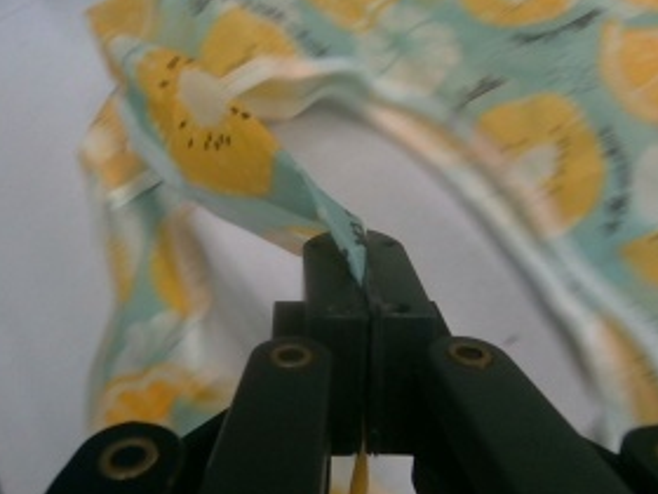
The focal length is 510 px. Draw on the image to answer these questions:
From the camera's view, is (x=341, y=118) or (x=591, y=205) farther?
(x=341, y=118)

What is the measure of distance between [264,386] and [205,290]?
108 millimetres

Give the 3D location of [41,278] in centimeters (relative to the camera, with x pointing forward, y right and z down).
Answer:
(18.0, -10.5, 1.2)

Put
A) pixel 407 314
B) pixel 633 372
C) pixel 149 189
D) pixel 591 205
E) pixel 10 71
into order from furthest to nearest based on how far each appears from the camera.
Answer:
pixel 10 71
pixel 149 189
pixel 591 205
pixel 633 372
pixel 407 314

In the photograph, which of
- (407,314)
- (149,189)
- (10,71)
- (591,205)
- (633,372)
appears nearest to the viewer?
(407,314)

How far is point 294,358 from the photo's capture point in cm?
7.5

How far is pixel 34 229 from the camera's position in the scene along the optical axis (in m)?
0.189

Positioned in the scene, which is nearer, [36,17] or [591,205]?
[591,205]

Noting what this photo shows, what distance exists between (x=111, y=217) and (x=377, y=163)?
10.0cm

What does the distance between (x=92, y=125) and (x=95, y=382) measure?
106 millimetres

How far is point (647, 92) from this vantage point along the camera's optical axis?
0.171 meters

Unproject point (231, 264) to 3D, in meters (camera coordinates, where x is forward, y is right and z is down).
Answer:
(0.172, -0.033, 0.006)

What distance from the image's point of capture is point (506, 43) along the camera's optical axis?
0.189 m

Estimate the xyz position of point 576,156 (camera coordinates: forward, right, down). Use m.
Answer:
(0.166, 0.079, -0.029)

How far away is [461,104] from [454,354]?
0.126 meters

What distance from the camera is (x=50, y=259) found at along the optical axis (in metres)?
0.183

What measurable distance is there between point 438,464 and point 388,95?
144mm

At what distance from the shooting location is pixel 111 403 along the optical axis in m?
0.157

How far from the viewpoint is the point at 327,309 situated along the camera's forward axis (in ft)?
0.272

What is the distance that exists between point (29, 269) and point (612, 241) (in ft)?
0.651

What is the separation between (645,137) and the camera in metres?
0.166

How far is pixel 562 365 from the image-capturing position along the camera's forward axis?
14.8cm
